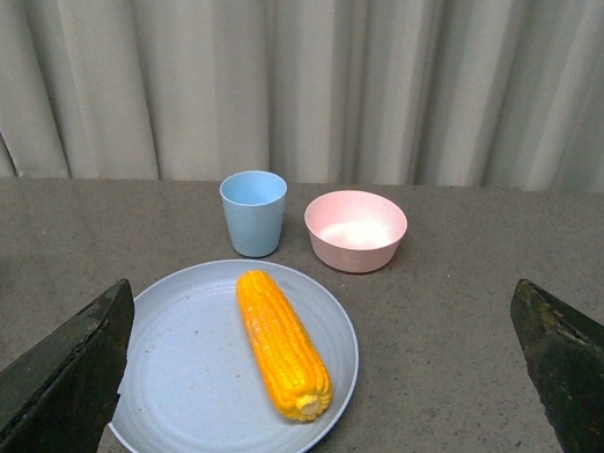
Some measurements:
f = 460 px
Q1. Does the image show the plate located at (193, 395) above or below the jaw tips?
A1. Below

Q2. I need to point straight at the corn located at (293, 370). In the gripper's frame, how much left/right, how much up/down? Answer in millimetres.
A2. 6 mm to the right, then 234 mm down

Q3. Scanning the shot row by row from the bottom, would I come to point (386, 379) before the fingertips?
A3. Yes

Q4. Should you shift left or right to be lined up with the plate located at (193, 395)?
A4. Left

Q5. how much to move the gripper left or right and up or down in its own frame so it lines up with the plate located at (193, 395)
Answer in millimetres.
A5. 77 mm to the left, then 278 mm down

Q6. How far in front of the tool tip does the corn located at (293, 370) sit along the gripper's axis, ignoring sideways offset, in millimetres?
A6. 164 mm

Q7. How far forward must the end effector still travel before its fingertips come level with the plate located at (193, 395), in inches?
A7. 6.8 in

